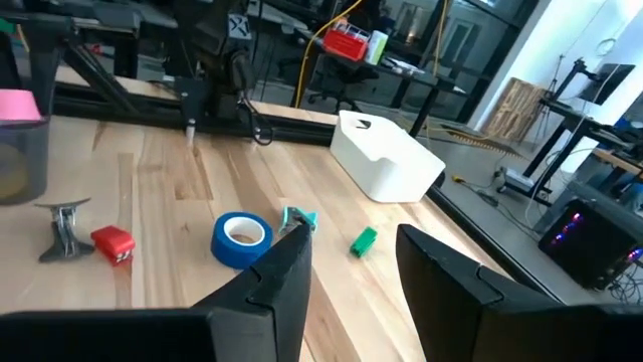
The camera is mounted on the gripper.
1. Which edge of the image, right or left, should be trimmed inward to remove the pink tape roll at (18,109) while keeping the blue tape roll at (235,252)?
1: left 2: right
1: left
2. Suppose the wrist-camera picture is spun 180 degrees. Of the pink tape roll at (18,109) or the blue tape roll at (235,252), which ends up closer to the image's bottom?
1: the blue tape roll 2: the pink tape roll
2: the pink tape roll
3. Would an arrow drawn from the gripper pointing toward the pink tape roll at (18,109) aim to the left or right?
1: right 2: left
2: left
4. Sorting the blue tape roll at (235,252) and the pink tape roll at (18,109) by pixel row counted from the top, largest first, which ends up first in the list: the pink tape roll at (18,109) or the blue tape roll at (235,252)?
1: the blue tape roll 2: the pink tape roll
1: the blue tape roll
